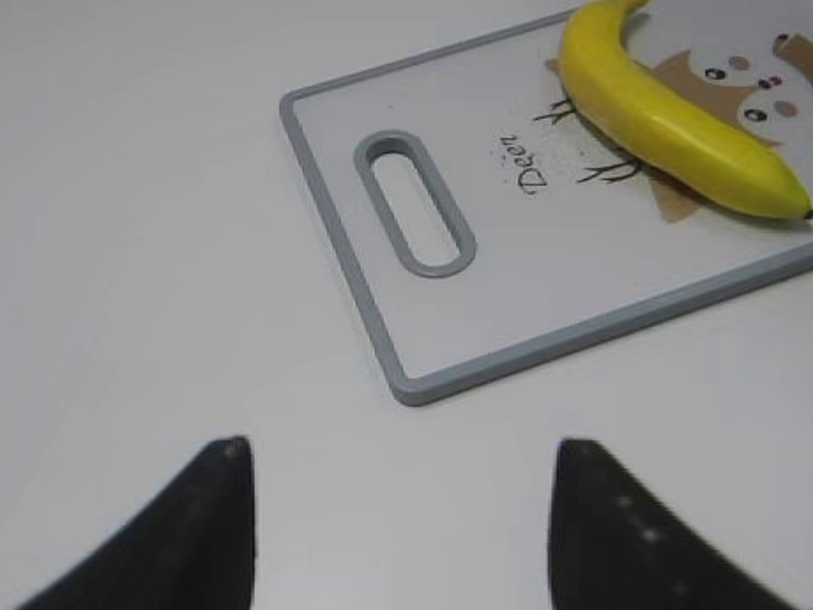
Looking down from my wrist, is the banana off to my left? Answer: No
